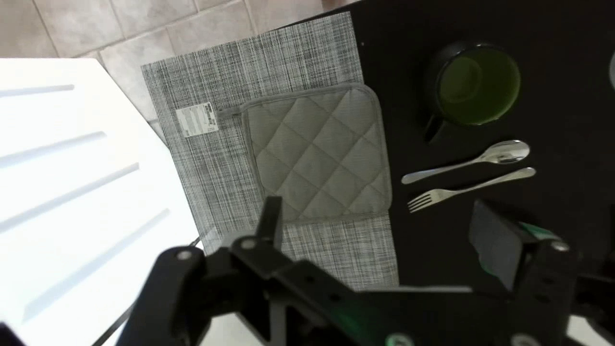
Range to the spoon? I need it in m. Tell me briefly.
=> Looks like 0.483 metres.
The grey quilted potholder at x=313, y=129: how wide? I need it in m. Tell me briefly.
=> About 0.206 metres.
